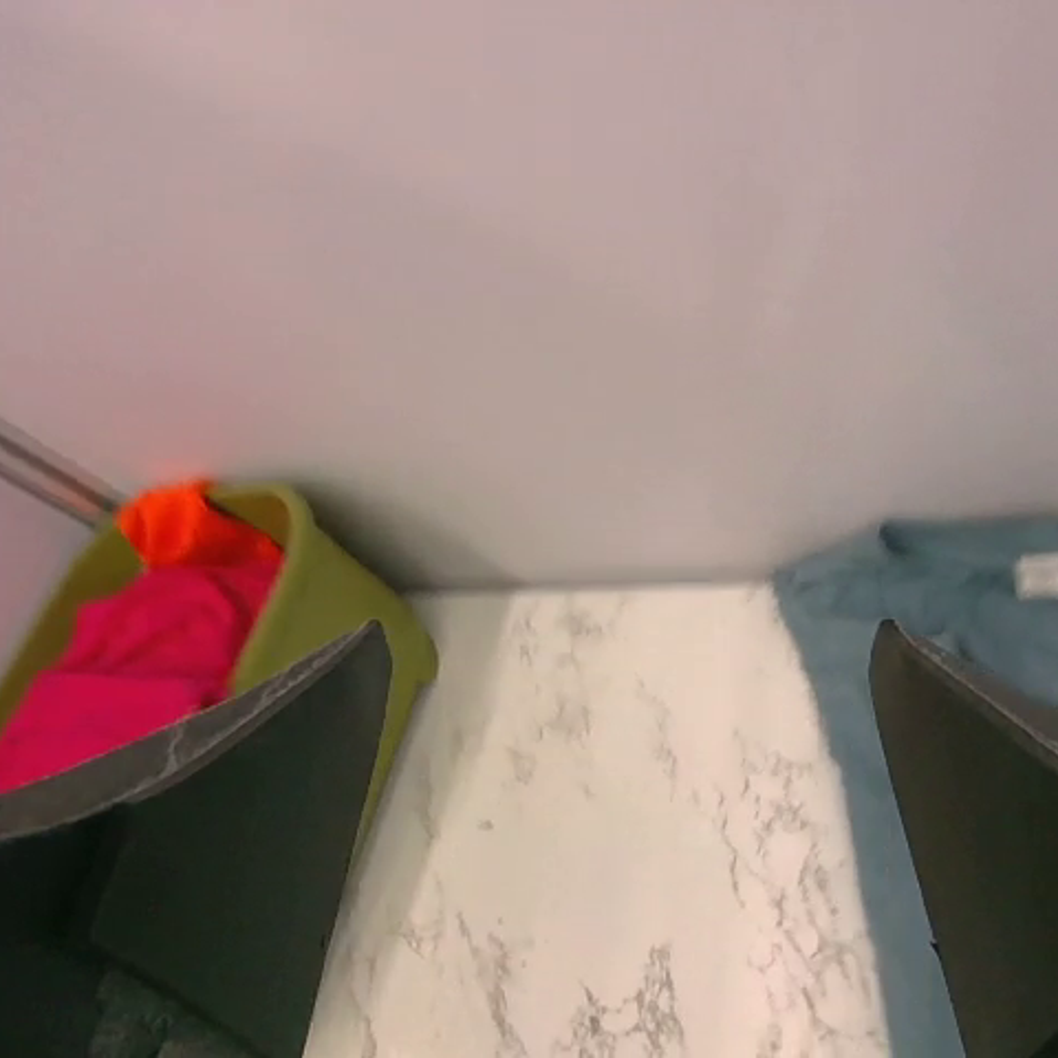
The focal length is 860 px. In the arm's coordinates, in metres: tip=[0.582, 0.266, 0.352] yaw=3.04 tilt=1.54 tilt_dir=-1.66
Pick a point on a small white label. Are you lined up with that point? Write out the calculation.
Small white label: at (1045, 574)
Going straight down, the gripper lands at: (974, 992)
Error right in the picture ≈ 0.085 m
Error up in the picture ≈ 0.182 m
Picture right, in the arm's axes = (cos(yaw), sin(yaw)) = (cos(3.04), sin(3.04)) = (-0.995, 0.101)
Picture up, in the arm's axes = (-sin(yaw), cos(yaw)) = (-0.101, -0.995)
Move = error right × picture right + error up × picture up = 0.085 × (-0.995, 0.101) + 0.182 × (-0.101, -0.995) = (-0.103, -0.173) m
New position = tip + move = (0.582, 0.266) + (-0.103, -0.173) = (0.479, 0.093) m
Distance to move = √((-0.103)² + (-0.173)²) = 0.201 m
Lined up (within 0.02 m)? 0.201 ≥ 0.02, so no
